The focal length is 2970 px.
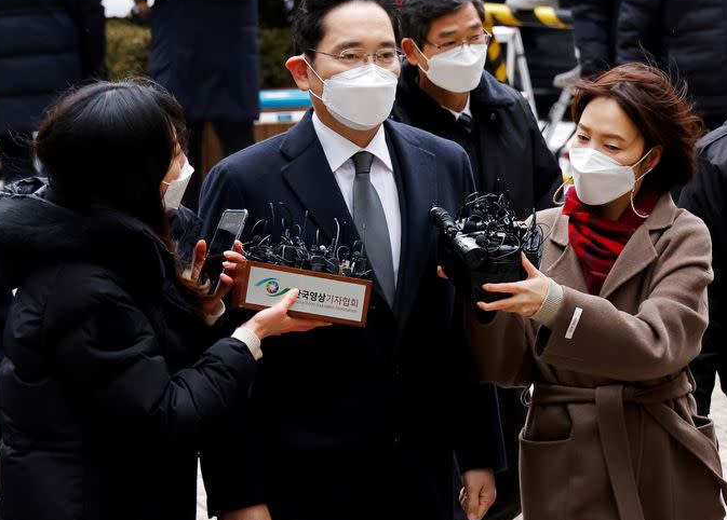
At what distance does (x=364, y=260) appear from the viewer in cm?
659

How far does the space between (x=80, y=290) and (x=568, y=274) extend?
6.08 ft

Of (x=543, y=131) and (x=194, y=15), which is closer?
(x=194, y=15)

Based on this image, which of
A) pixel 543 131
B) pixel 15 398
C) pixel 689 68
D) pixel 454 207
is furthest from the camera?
pixel 543 131

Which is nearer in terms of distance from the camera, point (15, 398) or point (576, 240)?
point (15, 398)

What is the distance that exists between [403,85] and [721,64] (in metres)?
5.42

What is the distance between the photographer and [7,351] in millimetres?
6299

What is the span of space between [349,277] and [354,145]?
101 cm

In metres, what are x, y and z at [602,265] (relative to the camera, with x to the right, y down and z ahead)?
(0.60, 0.01, 7.49)

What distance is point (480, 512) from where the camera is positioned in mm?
7450

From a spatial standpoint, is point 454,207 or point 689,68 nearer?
point 454,207

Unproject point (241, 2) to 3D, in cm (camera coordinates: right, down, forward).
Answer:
(-65, -138, 1593)

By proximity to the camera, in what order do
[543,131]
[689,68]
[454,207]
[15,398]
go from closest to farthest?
[15,398] → [454,207] → [689,68] → [543,131]

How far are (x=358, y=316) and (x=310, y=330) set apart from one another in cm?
50

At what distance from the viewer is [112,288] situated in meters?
6.10

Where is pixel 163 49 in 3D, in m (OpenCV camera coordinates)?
(-1.07, -1.13, 15.85)

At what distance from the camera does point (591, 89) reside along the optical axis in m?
7.60

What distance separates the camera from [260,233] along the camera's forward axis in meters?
7.03

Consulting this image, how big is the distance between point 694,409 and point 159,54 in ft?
28.3

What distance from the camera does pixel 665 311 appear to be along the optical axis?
23.6ft

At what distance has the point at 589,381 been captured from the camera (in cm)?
743

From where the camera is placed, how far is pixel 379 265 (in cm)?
709

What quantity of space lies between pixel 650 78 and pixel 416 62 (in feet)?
8.48
